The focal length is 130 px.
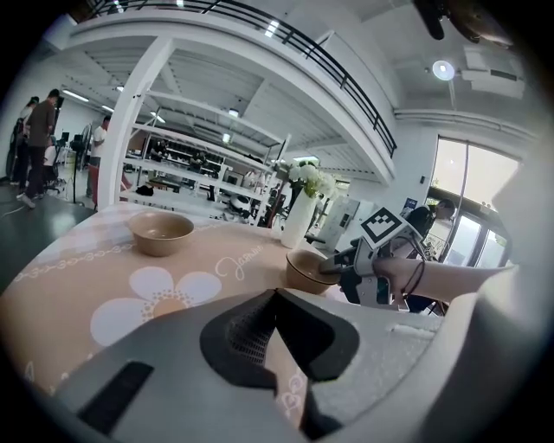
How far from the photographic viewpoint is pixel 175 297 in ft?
0.44

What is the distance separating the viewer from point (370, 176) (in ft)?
10.93

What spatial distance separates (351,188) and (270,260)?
4.57 metres

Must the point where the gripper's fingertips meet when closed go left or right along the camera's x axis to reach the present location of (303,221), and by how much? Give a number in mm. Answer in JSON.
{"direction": "right", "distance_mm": 81}

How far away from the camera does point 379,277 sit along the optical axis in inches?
5.93

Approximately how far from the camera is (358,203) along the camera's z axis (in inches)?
130.59

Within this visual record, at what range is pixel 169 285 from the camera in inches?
5.62

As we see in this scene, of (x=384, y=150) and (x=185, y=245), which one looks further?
(x=384, y=150)

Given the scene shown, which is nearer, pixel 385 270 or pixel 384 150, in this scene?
pixel 385 270

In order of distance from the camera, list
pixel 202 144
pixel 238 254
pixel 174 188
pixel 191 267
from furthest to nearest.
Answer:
1. pixel 174 188
2. pixel 202 144
3. pixel 238 254
4. pixel 191 267

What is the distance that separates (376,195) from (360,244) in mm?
4195

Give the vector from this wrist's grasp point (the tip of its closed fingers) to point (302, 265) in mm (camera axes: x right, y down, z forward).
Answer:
(58, 45, 187)

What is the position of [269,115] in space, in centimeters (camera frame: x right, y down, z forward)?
(-11.0, -253.3, 256.2)

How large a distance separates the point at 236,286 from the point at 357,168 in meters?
4.64

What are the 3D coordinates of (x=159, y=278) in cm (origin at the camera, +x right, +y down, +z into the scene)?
(-16.5, 7.9, 14.5)

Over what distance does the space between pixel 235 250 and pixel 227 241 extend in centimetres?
4.0

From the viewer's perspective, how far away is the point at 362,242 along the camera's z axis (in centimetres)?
18.4

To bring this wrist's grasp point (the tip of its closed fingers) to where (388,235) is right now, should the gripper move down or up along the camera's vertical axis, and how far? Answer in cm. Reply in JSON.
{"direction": "up", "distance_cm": 3.6}

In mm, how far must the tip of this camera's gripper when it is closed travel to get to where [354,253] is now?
160

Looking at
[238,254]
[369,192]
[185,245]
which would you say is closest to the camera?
[185,245]

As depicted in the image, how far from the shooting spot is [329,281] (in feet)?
0.80

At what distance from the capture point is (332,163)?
4.09 m

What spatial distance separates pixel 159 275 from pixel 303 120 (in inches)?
129.63

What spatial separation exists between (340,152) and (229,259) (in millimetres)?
3959

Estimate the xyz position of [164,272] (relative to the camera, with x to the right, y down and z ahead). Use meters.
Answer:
(-0.166, 0.075, 0.158)

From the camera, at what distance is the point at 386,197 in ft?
9.63

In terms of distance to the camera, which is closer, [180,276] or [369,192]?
[180,276]
